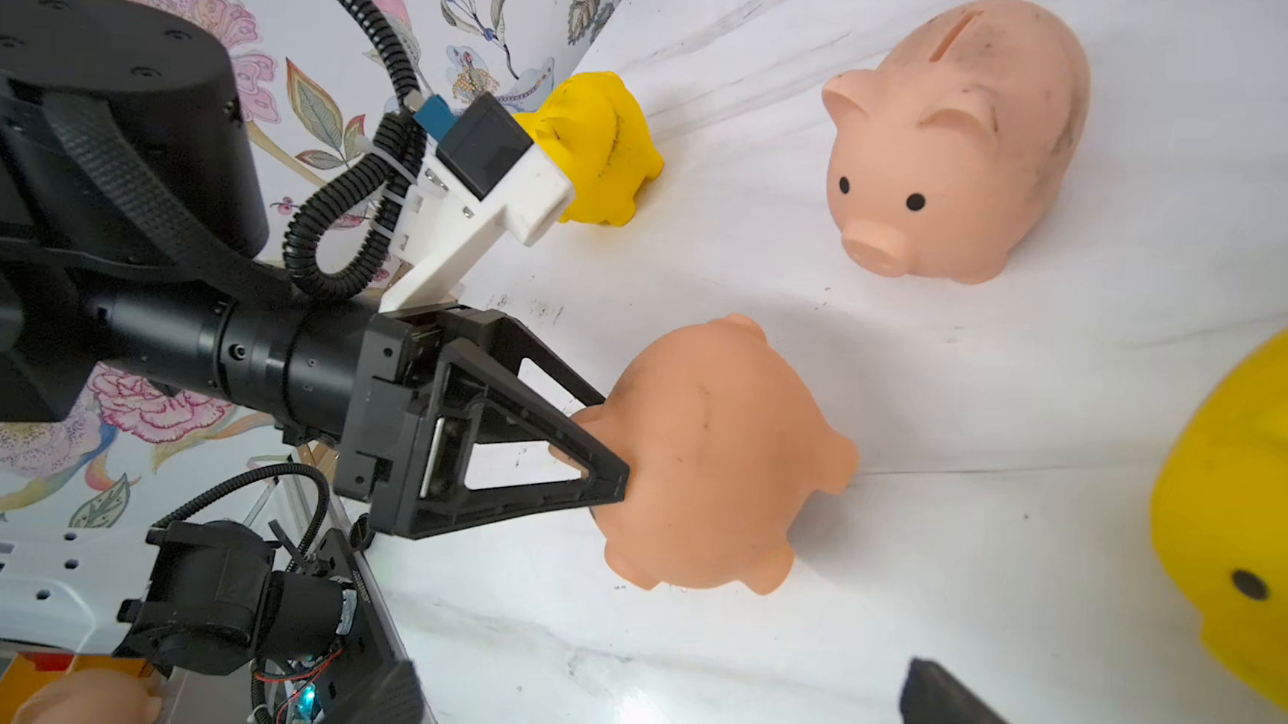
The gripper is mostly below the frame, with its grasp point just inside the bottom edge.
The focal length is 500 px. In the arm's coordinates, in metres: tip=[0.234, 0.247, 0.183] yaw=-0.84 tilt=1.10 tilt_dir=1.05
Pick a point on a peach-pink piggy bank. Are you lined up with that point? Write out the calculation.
Peach-pink piggy bank: at (714, 424)
Going straight down, the gripper lands at: (858, 723)
Offset right in the image ≈ -0.012 m
Offset up in the image ≈ 0.089 m
Image right, in the arm's axes = (cos(yaw), sin(yaw)) = (cos(-0.84), sin(-0.84)) = (0.667, -0.745)
Image up, in the arm's axes = (-sin(yaw), cos(yaw)) = (0.745, 0.667)
Move = offset right · image right + offset up · image up = -0.012 · (0.667, -0.745) + 0.089 · (0.745, 0.667) = (0.058, 0.068) m
New position = tip + move = (0.234, 0.247) + (0.058, 0.068) = (0.292, 0.315) m
Length of the move = √(0.058² + 0.068²) = 0.089 m
Lined up (within 0.02 m)? 0.089 ≥ 0.02, so no
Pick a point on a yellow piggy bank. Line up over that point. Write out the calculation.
Yellow piggy bank: at (585, 126)
Going straight down, the gripper lands at: (858, 723)
Offset right in the image ≈ -0.112 m
Offset up in the image ≈ 0.372 m
Image right, in the arm's axes = (cos(yaw), sin(yaw)) = (cos(-0.84), sin(-0.84)) = (0.667, -0.745)
Image up, in the arm's axes = (-sin(yaw), cos(yaw)) = (0.745, 0.667)
Move = offset right · image right + offset up · image up = -0.112 · (0.667, -0.745) + 0.372 · (0.745, 0.667) = (0.202, 0.332) m
New position = tip + move = (0.234, 0.247) + (0.202, 0.332) = (0.436, 0.579) m
Length of the move = √(0.202² + 0.332²) = 0.389 m
Already lined up (within 0.02 m)? 0.389 ≥ 0.02, so no
